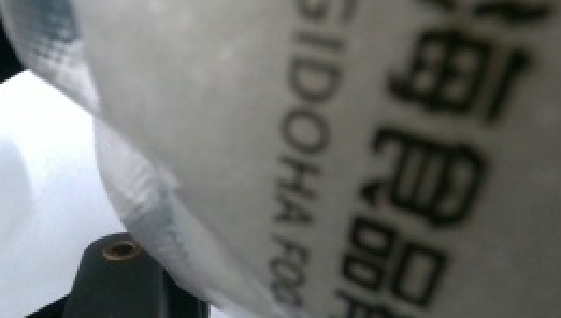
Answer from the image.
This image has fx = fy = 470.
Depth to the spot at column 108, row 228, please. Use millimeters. 257 millimeters
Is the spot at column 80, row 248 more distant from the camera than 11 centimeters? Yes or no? yes
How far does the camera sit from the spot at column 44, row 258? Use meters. 0.253 meters
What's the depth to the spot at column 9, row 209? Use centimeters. 28.1 centimeters
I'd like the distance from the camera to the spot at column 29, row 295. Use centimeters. 24.0 centimeters
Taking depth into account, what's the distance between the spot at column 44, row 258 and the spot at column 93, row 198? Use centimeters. 4.4 centimeters
